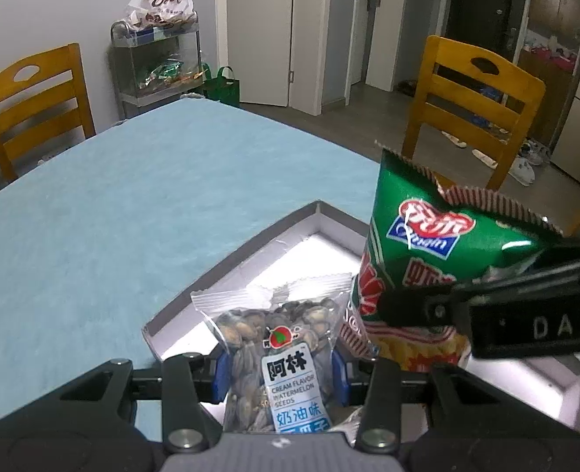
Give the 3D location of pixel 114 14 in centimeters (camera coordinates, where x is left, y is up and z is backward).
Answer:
(73.8, 97.7, -100.4)

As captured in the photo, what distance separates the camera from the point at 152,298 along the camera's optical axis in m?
0.260

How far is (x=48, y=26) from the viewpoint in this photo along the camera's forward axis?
0.808 m

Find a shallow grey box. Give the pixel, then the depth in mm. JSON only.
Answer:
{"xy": [230, 269], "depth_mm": 260}

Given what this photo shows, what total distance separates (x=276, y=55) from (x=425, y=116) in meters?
1.784

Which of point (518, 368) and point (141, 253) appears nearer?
point (518, 368)

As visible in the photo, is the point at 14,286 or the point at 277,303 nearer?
the point at 277,303

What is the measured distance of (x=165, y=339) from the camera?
0.689 feet

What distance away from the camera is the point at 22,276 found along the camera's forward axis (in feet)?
0.865

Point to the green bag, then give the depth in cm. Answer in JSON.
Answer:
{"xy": [411, 252], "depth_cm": 15.1}

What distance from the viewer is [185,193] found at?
37.2 centimetres

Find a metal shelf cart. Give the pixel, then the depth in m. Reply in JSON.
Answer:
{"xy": [160, 62], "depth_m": 1.235}

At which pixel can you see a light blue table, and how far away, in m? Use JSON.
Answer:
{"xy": [120, 217], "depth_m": 0.337}

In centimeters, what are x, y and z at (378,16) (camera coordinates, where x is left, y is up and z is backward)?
(-96.5, 238.4, -283.6)

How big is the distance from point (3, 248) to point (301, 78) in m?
2.585

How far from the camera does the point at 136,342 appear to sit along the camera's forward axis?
22.8 cm

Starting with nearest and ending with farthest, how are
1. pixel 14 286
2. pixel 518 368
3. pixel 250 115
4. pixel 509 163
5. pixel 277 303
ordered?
pixel 277 303 < pixel 518 368 < pixel 14 286 < pixel 250 115 < pixel 509 163

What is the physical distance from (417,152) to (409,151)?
108.4 centimetres

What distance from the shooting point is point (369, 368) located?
9.3cm

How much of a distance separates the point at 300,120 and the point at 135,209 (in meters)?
2.314

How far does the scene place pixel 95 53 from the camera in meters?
1.056
